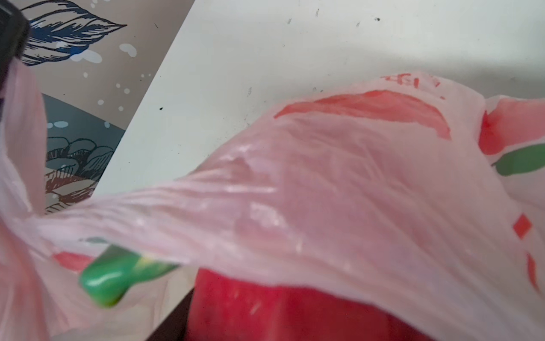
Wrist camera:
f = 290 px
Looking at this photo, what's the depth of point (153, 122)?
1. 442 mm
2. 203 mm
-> 1
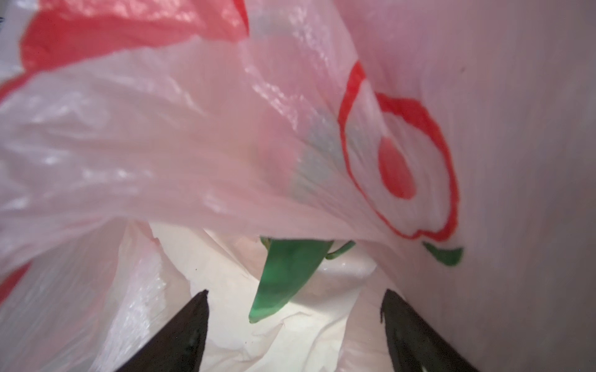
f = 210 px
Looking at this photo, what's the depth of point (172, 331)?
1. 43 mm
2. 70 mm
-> 2
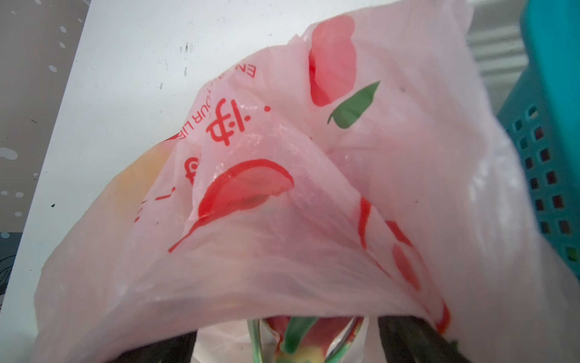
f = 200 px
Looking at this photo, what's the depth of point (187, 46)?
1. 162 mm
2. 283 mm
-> 2
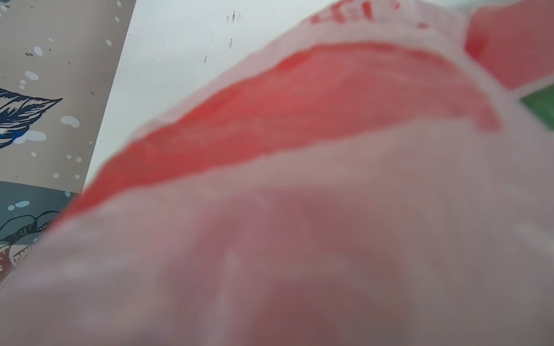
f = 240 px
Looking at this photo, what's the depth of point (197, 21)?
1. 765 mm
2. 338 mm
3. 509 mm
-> 2
